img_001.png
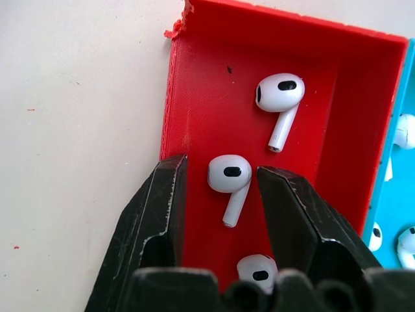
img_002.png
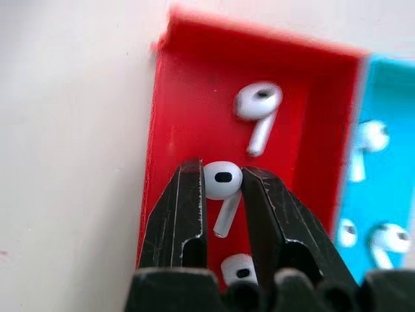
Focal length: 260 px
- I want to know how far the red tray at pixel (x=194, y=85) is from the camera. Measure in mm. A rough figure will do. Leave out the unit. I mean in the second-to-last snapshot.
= 102
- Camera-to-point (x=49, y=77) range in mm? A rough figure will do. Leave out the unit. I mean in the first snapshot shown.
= 98
